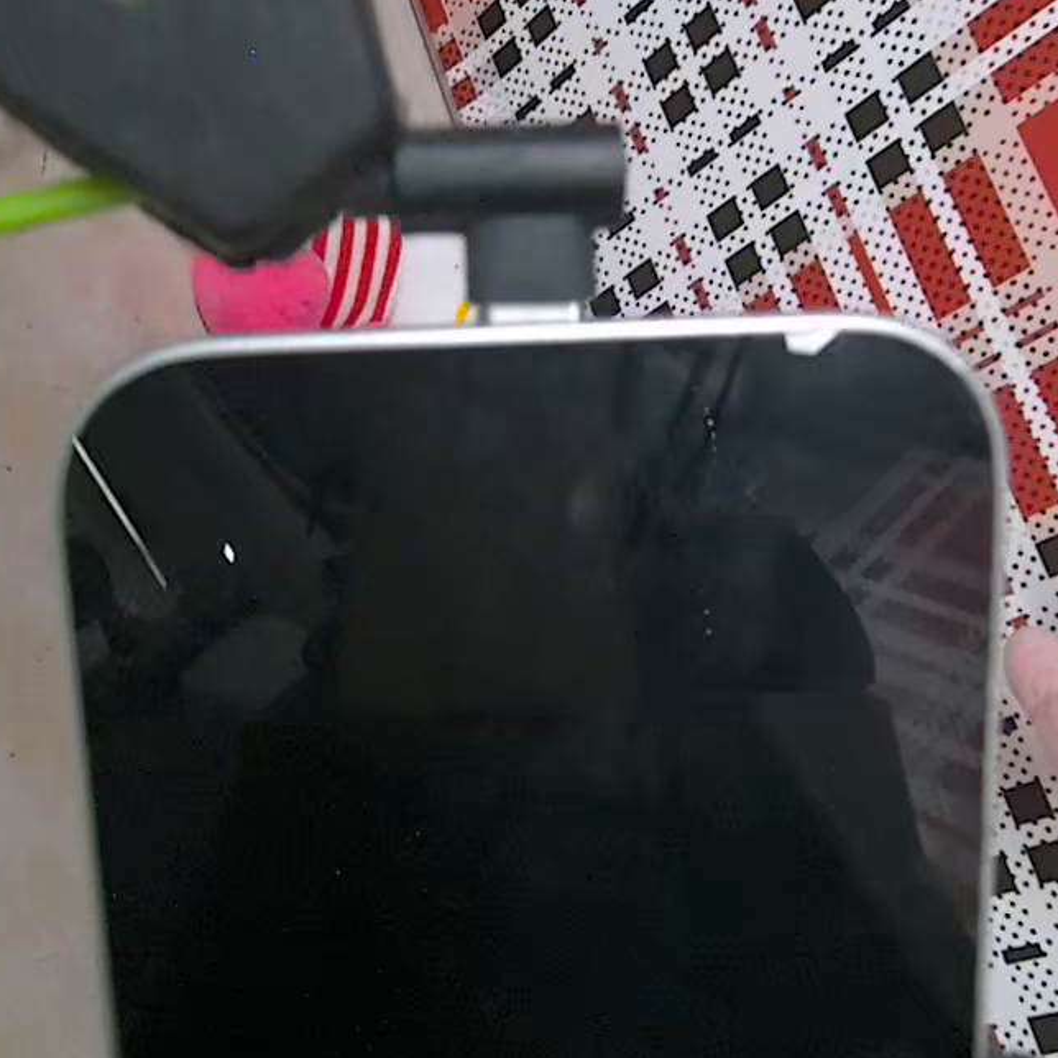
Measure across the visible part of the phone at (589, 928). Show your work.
Physical size ≈ 6.6 cm
Edges: (104, 928), (978, 928)
Apparent size = 978 - 104 = 874 px
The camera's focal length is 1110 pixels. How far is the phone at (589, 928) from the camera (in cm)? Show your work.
Depth = focal length × physical size / apparent size = 1110 × 6.6 / 874 = 8.4 cm
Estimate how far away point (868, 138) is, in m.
0.642
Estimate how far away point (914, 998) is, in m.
0.085
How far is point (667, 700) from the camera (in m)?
0.082
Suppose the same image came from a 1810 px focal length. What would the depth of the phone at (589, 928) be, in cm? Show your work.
Depth = focal length × physical size / apparent size = 1810 × 6.6 / 874 = 13.7 cm
